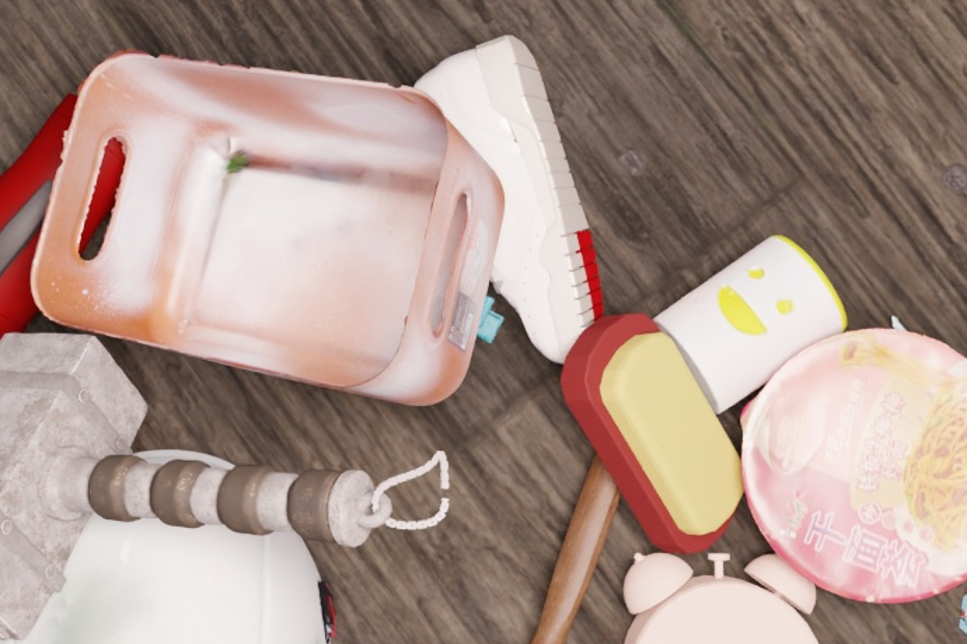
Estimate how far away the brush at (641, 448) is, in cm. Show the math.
Edge pixels: (590, 325), (718, 538)
Actual size parallel to the image plane ≈ 16.6 cm
Size in pixels = √((718 - 590)² + (538 - 325)²) = 249 px
Focal length ≈ 1290 px
Distance = focal length × actual size / size in pixels = 1290 × 16.6 / 249 = 86.0 cm
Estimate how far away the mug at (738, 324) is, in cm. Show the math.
Edge pixels: (689, 366), (825, 272)
Actual size parallel to the image plane ≈ 11.4 cm
Size in pixels = √((825 - 689)² + (366 - 272)²) = 165 px
Distance = focal length × actual size / size in pixels = 1290 × 11.4 / 165 = 89.1 cm
